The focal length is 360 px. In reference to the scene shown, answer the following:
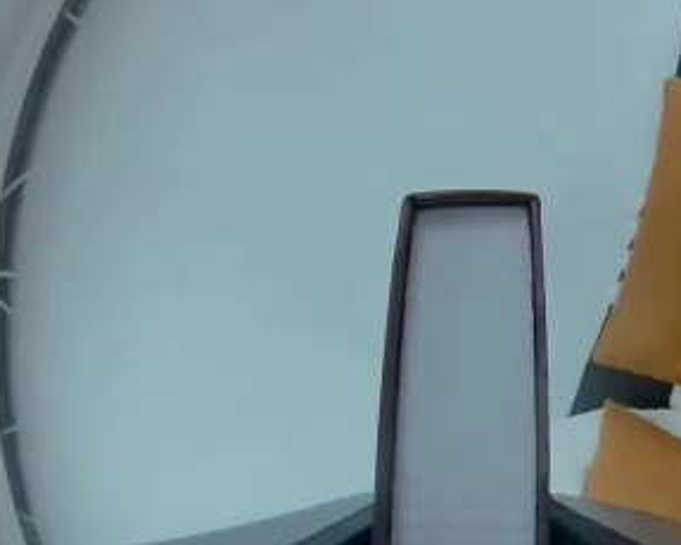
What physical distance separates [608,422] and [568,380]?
131mm

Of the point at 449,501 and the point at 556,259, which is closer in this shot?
the point at 449,501

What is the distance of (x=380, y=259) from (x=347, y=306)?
0.119m

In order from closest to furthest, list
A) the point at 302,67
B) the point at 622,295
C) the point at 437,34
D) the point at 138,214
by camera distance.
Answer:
the point at 622,295 → the point at 437,34 → the point at 302,67 → the point at 138,214

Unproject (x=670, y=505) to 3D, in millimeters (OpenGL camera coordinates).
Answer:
(407, -306, -269)

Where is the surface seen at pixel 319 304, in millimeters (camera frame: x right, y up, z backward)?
(-46, -66, -772)

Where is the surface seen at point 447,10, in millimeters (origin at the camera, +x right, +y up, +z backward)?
(191, 583, -690)

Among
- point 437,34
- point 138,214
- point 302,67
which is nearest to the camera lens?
point 437,34

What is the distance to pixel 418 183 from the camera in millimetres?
695

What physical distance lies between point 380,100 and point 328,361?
0.557 meters

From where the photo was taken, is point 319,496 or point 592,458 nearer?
point 592,458

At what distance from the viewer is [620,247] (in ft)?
1.729

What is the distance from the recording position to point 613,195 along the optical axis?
53.8cm

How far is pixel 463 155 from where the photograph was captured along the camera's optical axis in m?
0.660

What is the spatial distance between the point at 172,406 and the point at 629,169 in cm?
121.5

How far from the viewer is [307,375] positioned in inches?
30.67

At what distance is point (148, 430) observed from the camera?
3.240 feet

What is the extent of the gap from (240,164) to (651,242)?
85.1 centimetres

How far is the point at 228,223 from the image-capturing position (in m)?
0.876

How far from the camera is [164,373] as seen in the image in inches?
37.63

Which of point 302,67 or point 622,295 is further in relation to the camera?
point 302,67

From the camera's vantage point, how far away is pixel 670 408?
1.269 ft

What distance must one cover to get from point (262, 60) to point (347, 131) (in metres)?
0.327
